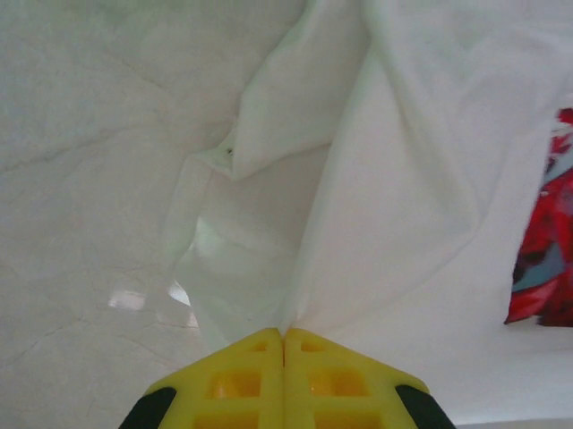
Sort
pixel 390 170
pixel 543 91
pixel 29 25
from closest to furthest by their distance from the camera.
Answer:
pixel 390 170 → pixel 29 25 → pixel 543 91

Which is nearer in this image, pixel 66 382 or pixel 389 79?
pixel 389 79

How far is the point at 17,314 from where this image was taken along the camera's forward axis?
22.2cm

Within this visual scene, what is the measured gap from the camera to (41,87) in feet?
0.657

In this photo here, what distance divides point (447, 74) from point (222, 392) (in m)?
0.200

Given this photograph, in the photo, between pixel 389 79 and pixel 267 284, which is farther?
pixel 267 284

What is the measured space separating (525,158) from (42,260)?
325 mm

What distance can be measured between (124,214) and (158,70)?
0.090 m

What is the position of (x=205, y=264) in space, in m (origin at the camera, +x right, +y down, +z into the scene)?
(-0.050, 0.033, 0.233)

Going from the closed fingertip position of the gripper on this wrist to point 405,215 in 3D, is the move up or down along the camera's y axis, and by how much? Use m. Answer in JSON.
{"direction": "up", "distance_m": 0.035}

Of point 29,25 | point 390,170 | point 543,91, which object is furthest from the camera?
point 543,91

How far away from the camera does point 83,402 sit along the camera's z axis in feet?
0.787

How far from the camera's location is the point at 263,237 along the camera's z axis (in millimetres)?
236

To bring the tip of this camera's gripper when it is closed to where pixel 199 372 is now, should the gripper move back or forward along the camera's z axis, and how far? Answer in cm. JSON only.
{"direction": "back", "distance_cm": 2.4}

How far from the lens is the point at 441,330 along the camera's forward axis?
0.232m

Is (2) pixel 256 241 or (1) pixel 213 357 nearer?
(1) pixel 213 357

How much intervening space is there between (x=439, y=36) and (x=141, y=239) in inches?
8.55

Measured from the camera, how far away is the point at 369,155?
0.534 feet

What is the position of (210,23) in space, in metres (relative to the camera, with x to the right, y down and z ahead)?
(-0.042, -0.114, 0.206)

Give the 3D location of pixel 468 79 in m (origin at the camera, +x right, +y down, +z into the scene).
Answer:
(0.110, -0.080, 0.204)

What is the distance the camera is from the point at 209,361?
0.072 meters

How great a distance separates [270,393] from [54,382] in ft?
0.798

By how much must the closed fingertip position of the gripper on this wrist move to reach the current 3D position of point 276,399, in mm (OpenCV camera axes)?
(-2, -4, -33)

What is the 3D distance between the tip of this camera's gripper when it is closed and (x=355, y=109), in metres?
0.114

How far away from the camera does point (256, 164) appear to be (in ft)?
0.741

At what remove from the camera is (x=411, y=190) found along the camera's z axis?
7.21 inches
